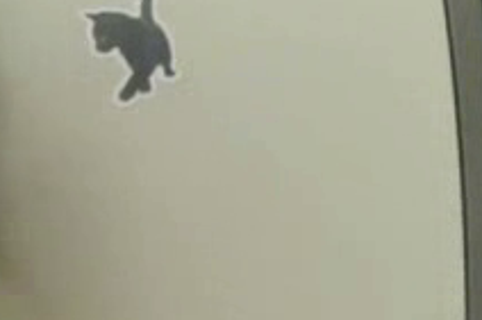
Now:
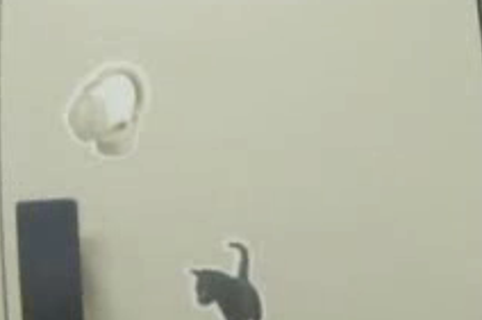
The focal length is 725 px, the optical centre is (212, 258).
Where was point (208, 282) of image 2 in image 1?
[106, 25]
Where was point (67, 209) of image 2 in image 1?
out of view
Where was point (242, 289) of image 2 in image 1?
[146, 30]
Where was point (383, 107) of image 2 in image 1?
out of view
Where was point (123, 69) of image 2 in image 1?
out of view
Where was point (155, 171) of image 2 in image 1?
out of view
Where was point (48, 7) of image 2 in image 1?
out of view
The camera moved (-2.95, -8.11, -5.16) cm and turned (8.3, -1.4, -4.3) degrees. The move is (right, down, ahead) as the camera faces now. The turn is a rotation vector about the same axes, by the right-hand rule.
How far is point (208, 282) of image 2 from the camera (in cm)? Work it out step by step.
In image 1: (106, 25)
Lens distortion: too large to triangulate
Depth by eye ~ 35.5 cm
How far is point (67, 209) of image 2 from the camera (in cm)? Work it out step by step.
In image 1: out of view, so can't triangulate
Depth by eye ~ 32.4 cm
